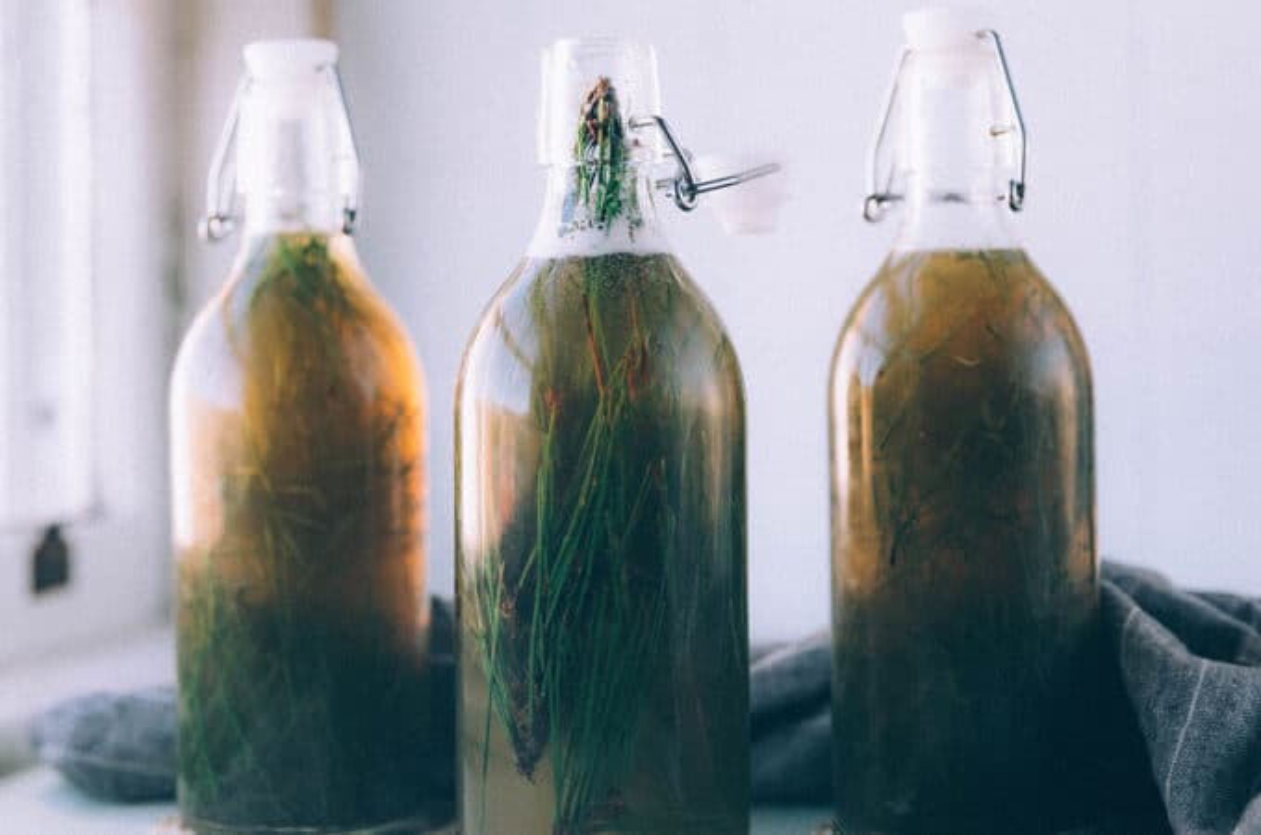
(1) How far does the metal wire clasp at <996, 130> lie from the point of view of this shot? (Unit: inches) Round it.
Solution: 27 in
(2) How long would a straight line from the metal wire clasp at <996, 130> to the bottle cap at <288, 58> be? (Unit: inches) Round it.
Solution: 9 in
